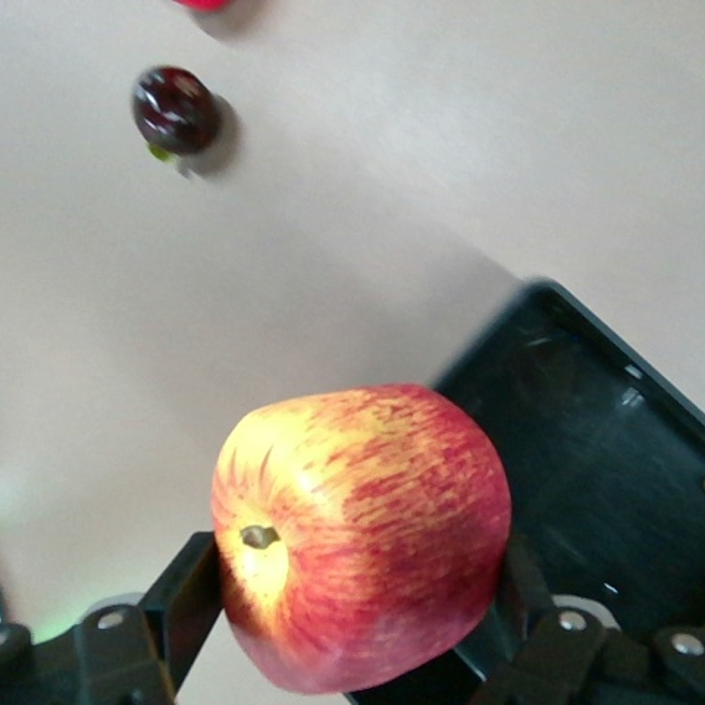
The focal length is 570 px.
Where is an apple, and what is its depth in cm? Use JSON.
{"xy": [360, 573], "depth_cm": 11.4}
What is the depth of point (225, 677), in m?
0.47
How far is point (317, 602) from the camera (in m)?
0.12
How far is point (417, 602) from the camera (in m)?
0.12
